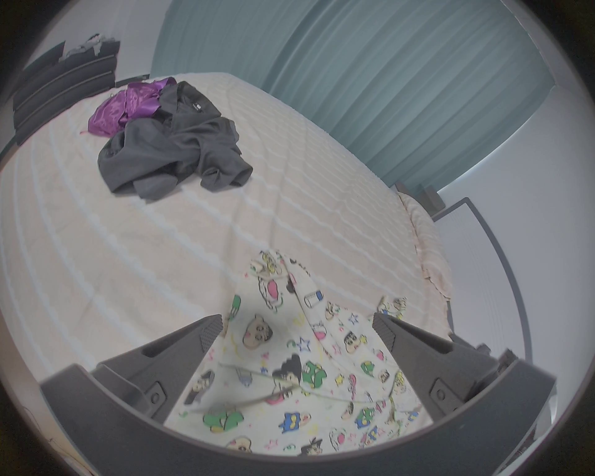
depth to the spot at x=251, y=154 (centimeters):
40.3
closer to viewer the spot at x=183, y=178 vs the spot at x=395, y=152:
spot at x=183, y=178
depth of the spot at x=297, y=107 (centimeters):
106.5
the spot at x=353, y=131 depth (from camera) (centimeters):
109.8
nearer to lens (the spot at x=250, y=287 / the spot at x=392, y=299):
spot at x=250, y=287
